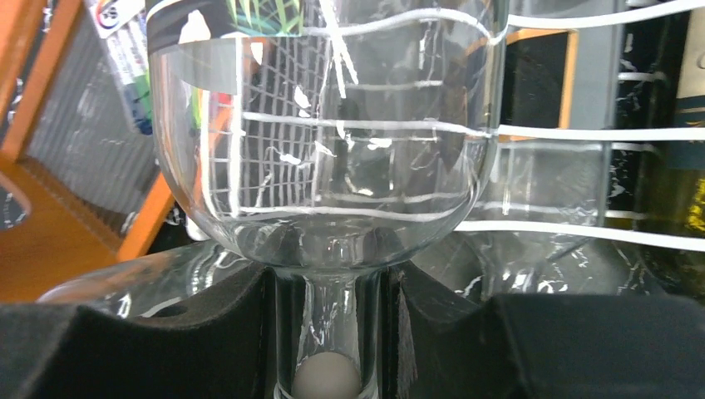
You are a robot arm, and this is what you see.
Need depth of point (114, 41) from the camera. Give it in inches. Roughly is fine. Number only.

11

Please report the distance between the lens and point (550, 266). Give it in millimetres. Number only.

241

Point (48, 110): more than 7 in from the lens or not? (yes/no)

yes

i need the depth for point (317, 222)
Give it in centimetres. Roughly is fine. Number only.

9

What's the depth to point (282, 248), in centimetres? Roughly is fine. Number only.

9

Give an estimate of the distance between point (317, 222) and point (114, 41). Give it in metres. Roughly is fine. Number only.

0.30

